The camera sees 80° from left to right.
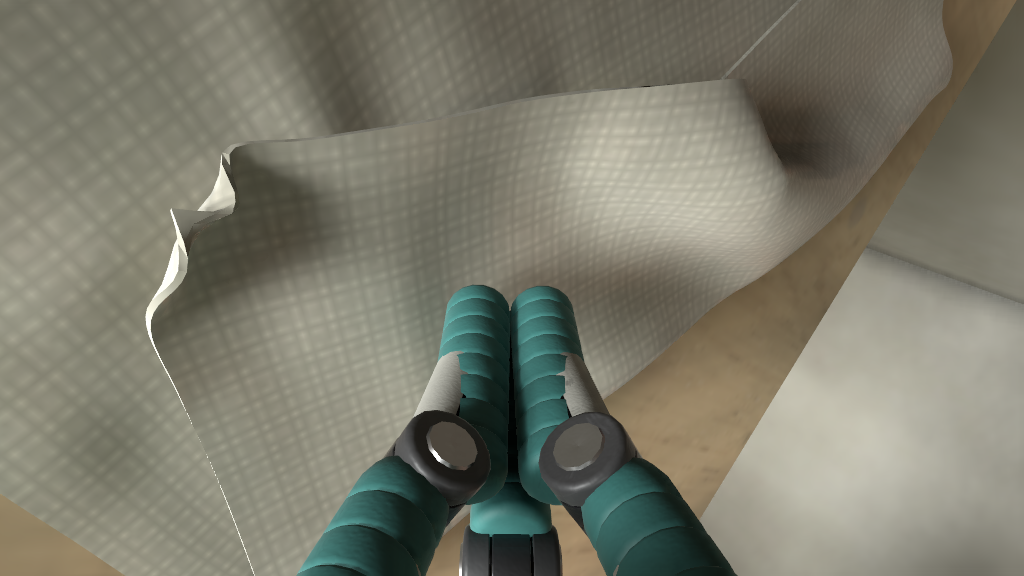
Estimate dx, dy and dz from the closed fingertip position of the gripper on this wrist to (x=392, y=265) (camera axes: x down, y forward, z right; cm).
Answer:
(-1.8, -0.5, -2.4)

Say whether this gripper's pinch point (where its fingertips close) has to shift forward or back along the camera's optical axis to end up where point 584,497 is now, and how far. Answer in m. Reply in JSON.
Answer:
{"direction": "back", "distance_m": 0.045}

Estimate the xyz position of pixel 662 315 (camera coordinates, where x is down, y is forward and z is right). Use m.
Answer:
(0.008, 0.189, 0.046)

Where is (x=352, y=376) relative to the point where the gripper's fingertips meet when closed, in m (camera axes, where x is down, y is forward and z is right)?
(0.006, 0.002, -0.034)

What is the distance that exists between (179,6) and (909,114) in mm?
237

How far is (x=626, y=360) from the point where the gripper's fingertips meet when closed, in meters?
0.063

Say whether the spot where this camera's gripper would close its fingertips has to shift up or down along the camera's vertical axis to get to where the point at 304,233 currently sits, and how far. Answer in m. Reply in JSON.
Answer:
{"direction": "up", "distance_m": 0.023}

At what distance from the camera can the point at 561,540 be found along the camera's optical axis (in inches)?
8.85

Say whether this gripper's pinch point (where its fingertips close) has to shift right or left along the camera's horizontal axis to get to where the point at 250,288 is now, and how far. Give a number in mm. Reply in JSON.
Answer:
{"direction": "left", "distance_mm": 46}

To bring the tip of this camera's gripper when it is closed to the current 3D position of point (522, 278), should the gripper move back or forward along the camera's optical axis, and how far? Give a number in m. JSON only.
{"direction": "forward", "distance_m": 0.022}

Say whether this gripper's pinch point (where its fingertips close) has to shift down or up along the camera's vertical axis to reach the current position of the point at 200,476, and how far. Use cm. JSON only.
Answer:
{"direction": "down", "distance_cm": 2.4}

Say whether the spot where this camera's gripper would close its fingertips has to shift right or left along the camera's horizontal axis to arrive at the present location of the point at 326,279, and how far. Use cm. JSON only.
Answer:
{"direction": "left", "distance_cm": 3.5}

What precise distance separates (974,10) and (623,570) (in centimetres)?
29.5

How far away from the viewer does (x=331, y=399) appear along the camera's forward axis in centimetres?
13.1

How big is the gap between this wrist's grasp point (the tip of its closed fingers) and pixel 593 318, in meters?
0.051

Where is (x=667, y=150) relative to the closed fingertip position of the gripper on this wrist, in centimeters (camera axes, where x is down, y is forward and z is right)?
(-4.4, 0.9, 3.6)

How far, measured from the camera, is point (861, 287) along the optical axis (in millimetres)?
1122

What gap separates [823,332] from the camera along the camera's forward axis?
3.747ft

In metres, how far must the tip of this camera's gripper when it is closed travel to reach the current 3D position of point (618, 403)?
0.092

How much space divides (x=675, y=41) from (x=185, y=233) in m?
0.120
